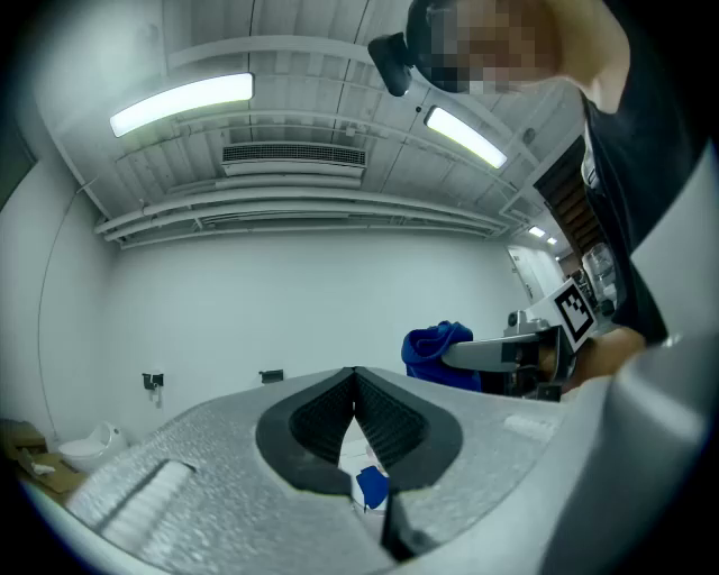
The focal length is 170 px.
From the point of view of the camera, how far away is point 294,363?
4.062 feet

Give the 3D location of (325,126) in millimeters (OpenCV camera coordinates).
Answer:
(-236, -1347, 1133)

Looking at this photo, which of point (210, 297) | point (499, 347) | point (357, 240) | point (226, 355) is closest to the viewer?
point (499, 347)

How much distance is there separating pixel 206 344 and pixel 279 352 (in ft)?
2.121

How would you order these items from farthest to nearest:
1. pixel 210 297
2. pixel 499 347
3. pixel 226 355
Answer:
pixel 210 297 > pixel 226 355 > pixel 499 347

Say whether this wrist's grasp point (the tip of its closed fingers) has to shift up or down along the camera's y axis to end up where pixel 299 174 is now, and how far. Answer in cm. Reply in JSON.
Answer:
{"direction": "up", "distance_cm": 103.0}

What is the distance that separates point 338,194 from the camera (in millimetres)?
1467

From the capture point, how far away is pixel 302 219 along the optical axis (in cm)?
183.1

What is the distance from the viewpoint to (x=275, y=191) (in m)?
1.296

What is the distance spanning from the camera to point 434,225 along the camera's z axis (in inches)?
85.62

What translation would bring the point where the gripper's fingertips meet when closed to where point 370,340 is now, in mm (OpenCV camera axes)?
(144, 453, 1342)

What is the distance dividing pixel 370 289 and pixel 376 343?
0.526m

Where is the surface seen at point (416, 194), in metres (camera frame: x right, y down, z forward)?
(0.846, -1.193, 2.047)

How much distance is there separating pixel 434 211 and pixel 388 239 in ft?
2.416

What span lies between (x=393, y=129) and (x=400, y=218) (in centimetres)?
109.7

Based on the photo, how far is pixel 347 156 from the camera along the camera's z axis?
1.270 metres

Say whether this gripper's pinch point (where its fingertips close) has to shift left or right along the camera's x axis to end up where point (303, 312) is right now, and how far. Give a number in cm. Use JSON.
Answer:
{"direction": "left", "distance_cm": 43.4}

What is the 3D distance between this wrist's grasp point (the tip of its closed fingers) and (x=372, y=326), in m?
1.454

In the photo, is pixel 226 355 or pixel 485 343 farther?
pixel 226 355

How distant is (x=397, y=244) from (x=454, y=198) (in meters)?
1.214

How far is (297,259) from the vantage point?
1640 millimetres

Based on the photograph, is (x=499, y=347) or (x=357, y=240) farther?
(x=357, y=240)

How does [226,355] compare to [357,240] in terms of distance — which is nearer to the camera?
[226,355]

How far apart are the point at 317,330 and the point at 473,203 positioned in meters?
2.913

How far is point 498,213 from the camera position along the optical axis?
7.834ft

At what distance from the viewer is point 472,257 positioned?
2.323 m

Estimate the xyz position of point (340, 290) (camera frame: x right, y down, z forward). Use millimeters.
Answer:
(-114, 62, 1601)
